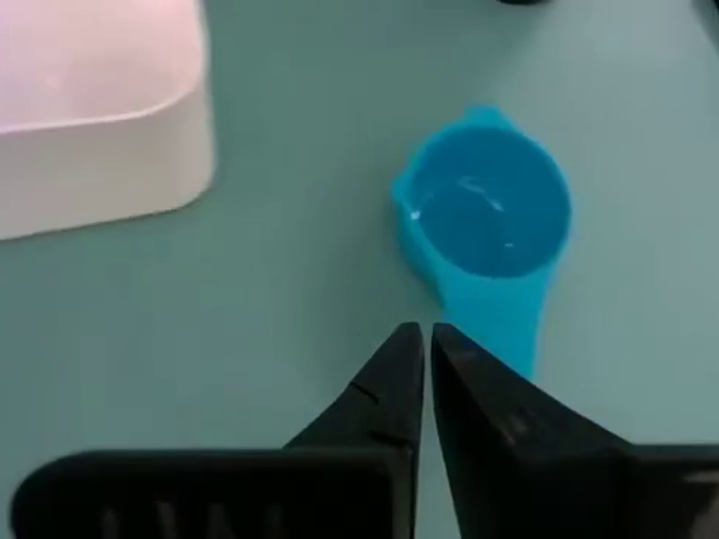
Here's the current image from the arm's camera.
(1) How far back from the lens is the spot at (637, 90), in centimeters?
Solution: Approx. 26.2 centimeters
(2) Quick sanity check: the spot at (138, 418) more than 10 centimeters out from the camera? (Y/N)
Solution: Y
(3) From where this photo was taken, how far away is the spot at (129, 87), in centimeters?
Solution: Approx. 22.3 centimeters
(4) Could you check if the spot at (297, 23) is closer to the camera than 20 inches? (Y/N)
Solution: Y
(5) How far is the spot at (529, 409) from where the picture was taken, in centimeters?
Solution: Approx. 6.5 centimeters
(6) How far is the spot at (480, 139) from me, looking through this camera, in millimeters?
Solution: Approx. 194 millimeters
